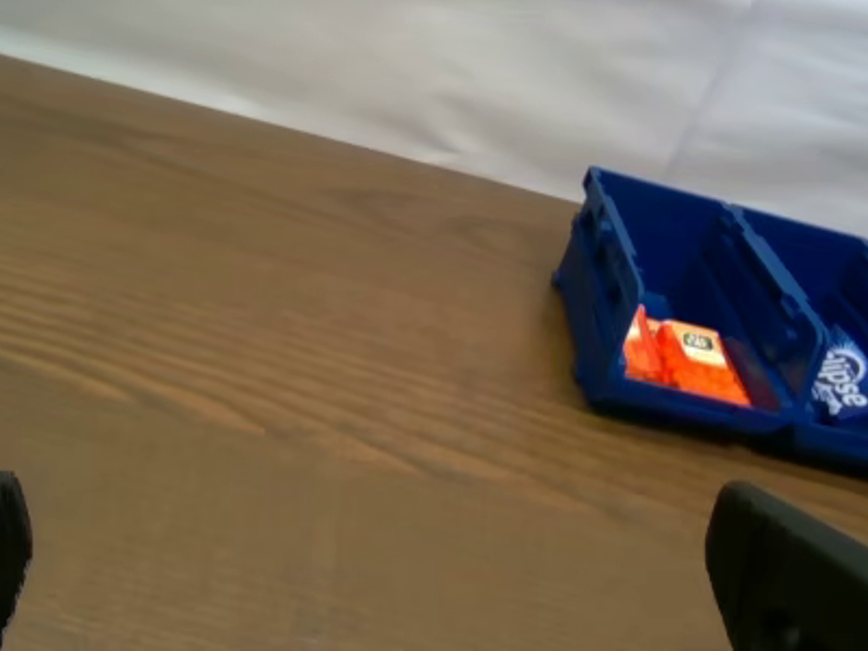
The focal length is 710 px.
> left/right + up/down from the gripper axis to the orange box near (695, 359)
To line the gripper up with the orange box near (695, 359) in its own frame, it should move 17.1 centimeters right and 14.6 centimeters down.
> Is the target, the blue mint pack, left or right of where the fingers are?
Should be right.
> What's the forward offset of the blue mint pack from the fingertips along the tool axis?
24.7 centimeters ahead.
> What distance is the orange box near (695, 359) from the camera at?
The camera is 38.5 centimeters from the orange box near (695, 359).
